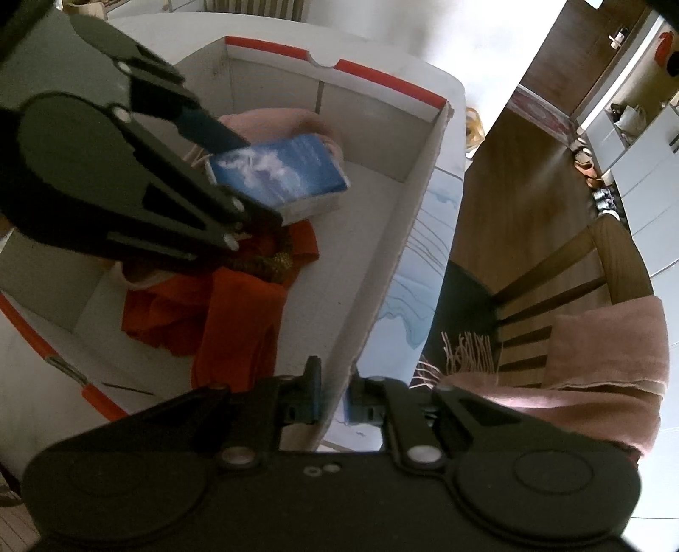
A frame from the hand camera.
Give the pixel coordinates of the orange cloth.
229,322
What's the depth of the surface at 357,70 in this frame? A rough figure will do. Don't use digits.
Eight inches
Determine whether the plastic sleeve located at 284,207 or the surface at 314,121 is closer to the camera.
No plastic sleeve visible
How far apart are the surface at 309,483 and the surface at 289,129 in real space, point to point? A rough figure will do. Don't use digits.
Nine inches
